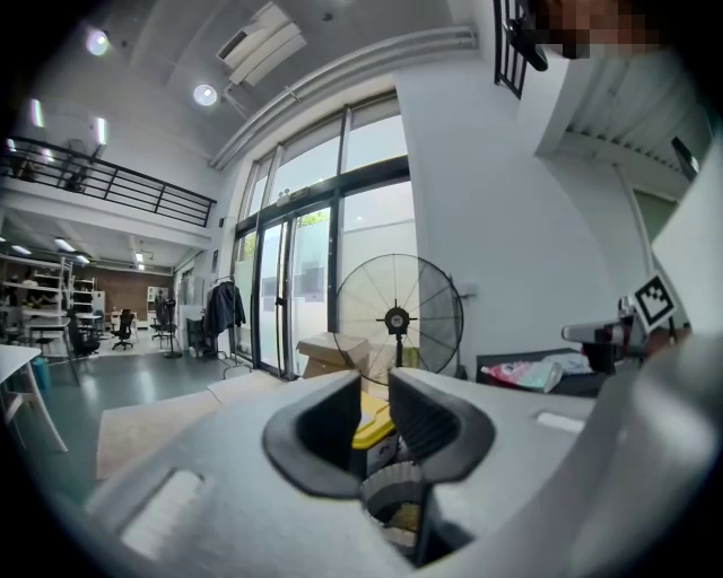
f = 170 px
- Distance of pixel column 345, row 166 from the lens? Reply in plain English.
- 198 cm, roughly.
- Pixel column 228, row 350 and pixel column 493, row 316: which one is nearer to the camera? Reply in plain English.
- It looks like pixel column 493, row 316 is nearer.
- Depth check: which is nearer the camera, pixel column 287, row 338 or pixel column 412, row 139? Reply in plain English.
- That would be pixel column 412, row 139.
- Depth reading at pixel column 455, row 256? Reply in plain English.
- I'd say 114 cm.
- Distance of pixel column 342, row 262 from the lens? Reply in plain English.
- Maybe 190 cm.
- What's the as-the-crow-flies distance from pixel column 228, row 350 to pixel column 455, row 256? Reply in plain English.
- Best guess: 395 cm.
